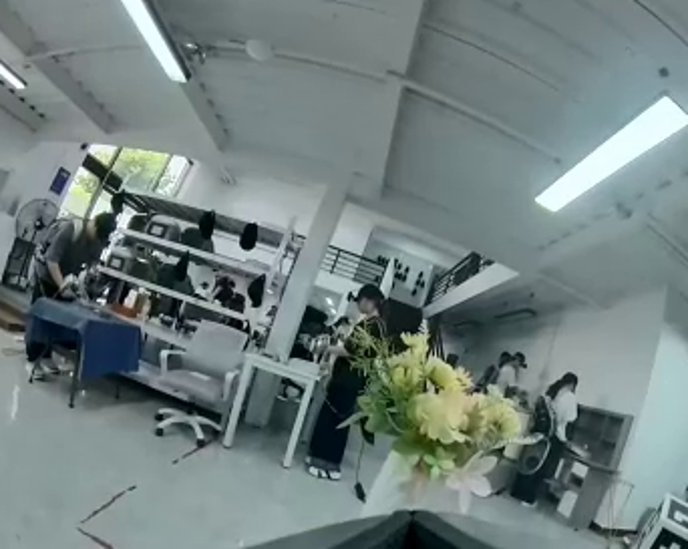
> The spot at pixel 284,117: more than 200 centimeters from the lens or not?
yes
